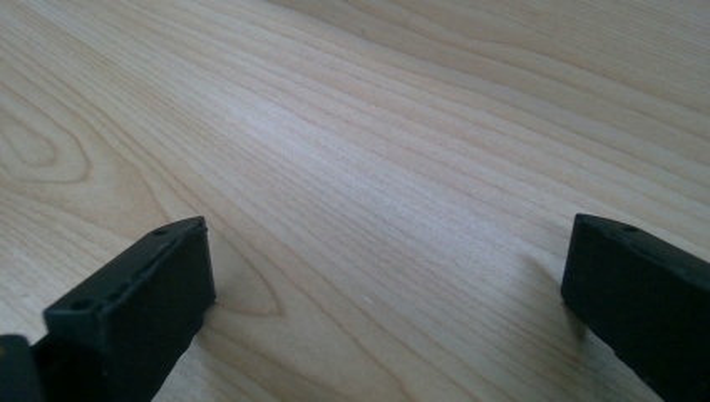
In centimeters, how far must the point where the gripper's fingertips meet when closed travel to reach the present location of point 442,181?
2.2

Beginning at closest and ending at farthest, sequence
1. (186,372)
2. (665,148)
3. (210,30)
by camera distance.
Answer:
(186,372) → (665,148) → (210,30)

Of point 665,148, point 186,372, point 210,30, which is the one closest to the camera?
point 186,372

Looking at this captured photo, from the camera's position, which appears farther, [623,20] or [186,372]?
[623,20]

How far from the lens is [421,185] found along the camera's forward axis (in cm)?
11.3

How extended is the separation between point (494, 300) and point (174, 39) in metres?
0.15

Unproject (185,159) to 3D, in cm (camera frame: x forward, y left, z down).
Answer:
(11.6, 5.4, -1.3)

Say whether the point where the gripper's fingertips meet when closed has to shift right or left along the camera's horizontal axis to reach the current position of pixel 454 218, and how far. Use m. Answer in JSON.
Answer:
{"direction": "right", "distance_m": 0.021}

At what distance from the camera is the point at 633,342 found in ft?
0.22

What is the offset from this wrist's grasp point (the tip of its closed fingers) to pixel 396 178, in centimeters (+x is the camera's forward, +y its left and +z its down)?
(0.2, -0.4, -1.3)

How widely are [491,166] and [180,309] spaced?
95 millimetres

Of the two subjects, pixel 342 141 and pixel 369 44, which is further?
pixel 369 44

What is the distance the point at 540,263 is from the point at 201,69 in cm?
13.1

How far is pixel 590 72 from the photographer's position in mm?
135

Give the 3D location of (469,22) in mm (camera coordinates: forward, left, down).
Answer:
(147, -47, -72)

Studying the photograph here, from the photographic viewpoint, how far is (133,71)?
0.13 meters

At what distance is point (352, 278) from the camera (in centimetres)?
10.0

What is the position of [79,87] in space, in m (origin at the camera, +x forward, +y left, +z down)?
(0.130, 0.099, -0.041)

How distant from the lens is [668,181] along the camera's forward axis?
0.373 ft

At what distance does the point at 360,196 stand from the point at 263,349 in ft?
0.16

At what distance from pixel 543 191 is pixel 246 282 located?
0.301 ft

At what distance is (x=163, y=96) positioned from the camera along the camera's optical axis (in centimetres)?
12.8

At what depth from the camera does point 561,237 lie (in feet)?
0.35

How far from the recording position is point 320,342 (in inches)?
3.63

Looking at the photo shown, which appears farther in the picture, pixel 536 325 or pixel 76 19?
pixel 76 19

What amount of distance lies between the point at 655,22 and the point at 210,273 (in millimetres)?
190

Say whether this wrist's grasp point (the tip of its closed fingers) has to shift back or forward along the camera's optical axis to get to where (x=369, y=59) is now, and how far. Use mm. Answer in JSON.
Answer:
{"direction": "forward", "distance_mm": 25}
